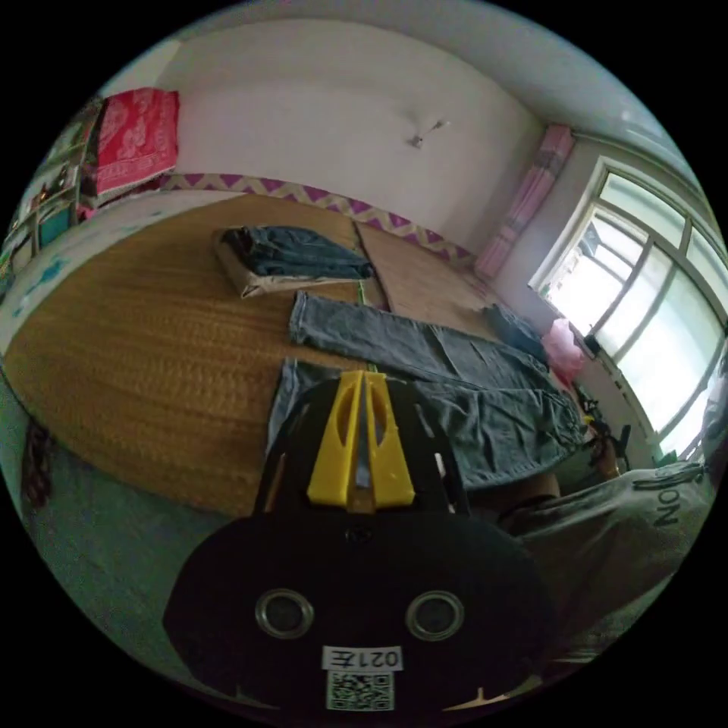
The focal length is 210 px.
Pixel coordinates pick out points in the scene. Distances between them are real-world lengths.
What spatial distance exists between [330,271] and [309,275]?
6.9cm

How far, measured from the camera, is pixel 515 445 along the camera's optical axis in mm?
444

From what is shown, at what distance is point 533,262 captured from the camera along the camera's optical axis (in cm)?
155.6

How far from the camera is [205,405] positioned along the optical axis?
0.774ft

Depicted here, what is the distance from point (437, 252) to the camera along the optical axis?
2033 millimetres

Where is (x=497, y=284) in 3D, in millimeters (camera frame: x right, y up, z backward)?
(1373, 914, -1945)

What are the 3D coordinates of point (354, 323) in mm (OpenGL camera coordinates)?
(-34, 107, -482)

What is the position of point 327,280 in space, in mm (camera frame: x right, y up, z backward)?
(-114, 248, -553)

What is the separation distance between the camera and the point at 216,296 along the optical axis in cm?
37.1

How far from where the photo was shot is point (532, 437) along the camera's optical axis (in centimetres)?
49.0

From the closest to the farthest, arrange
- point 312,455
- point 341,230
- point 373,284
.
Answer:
point 312,455, point 373,284, point 341,230

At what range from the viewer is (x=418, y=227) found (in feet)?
5.996

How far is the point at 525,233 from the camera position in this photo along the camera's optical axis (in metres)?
1.576

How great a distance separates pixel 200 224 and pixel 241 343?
0.785 m

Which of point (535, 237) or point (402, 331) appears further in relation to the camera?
point (535, 237)

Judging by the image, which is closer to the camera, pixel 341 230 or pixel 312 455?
pixel 312 455

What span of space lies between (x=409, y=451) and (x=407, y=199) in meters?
2.262

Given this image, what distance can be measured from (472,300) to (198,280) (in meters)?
1.348

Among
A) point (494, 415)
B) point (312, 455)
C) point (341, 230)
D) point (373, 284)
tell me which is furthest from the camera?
point (341, 230)

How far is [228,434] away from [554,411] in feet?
3.089

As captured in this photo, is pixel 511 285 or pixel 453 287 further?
pixel 511 285

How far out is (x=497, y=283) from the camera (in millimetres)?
1939

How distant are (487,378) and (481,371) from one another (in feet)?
0.102
